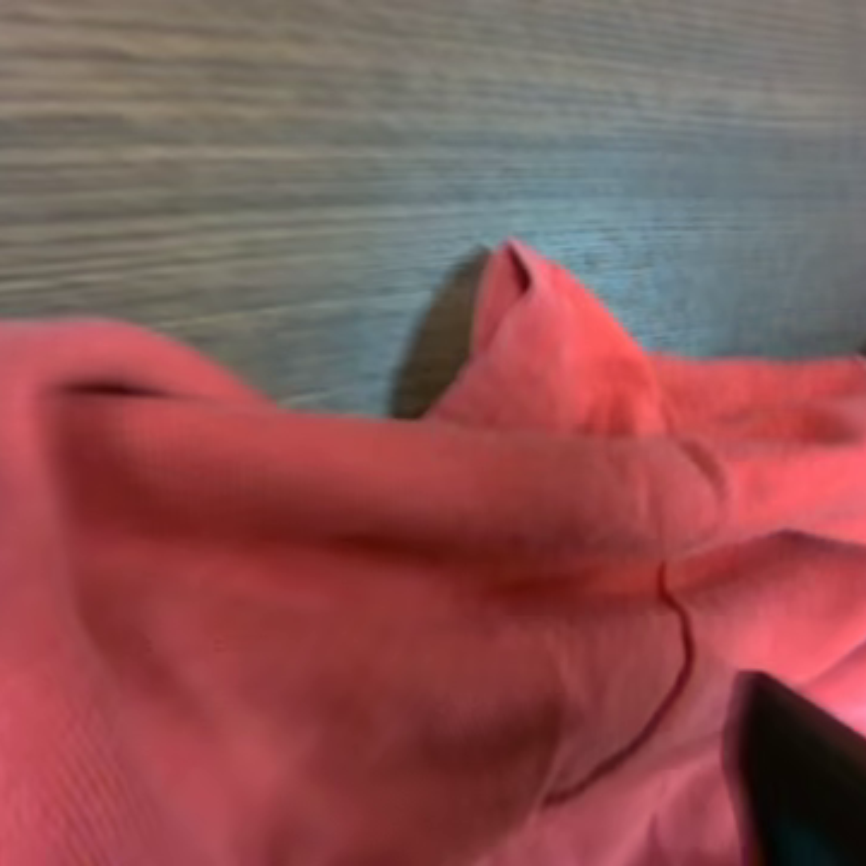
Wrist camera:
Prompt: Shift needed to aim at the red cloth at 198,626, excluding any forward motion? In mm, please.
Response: Go 31 millimeters to the left and 3 millimeters up.

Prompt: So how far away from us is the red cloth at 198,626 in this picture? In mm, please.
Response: It's about 105 millimeters away.

